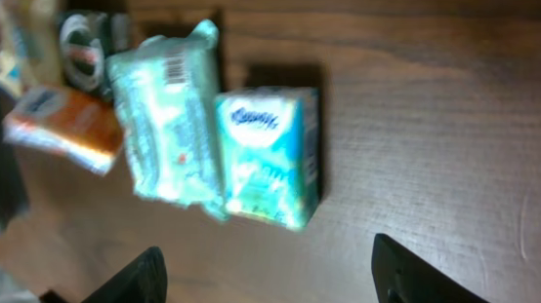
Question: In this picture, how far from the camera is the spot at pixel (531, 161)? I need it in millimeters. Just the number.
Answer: 133

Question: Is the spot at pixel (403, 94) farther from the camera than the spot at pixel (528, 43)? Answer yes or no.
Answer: yes

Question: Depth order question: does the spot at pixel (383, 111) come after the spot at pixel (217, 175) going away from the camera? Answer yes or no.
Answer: no

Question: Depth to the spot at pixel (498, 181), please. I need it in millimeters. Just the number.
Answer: 141

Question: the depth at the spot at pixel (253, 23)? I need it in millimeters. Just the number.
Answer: 181

